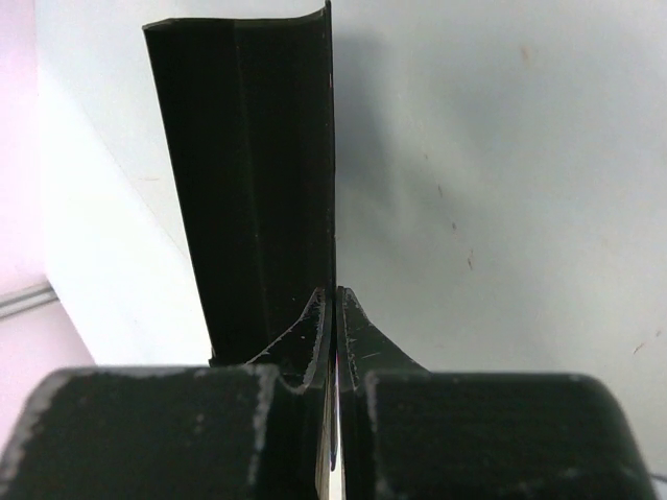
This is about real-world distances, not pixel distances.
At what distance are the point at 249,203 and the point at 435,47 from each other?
106 mm

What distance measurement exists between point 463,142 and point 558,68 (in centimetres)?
3.8

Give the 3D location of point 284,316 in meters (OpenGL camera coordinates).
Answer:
(-0.027, -0.036, -0.223)

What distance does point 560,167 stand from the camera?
0.134 metres

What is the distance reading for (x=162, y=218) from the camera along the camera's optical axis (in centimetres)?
33.8

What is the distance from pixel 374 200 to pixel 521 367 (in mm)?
95

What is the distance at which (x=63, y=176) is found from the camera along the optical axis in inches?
18.47

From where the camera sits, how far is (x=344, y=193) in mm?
199

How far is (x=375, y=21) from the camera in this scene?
16.2 cm

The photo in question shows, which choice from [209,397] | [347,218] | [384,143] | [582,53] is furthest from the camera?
[347,218]

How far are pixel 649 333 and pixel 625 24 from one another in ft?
0.310

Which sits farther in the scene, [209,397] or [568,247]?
[568,247]

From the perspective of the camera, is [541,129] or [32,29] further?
[32,29]

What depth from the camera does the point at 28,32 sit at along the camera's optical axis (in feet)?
1.273

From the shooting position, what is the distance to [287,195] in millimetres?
196

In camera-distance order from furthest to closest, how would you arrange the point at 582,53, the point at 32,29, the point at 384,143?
1. the point at 32,29
2. the point at 384,143
3. the point at 582,53

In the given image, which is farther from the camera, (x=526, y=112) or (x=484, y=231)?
(x=484, y=231)

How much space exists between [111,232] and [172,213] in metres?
0.144

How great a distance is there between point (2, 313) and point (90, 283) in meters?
0.259

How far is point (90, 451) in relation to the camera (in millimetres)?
31

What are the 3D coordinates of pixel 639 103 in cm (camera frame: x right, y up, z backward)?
(8.8, 4.2, -11.5)

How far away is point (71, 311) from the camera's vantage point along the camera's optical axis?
0.640 meters

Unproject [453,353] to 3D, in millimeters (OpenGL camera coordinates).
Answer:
(55, -47, -185)
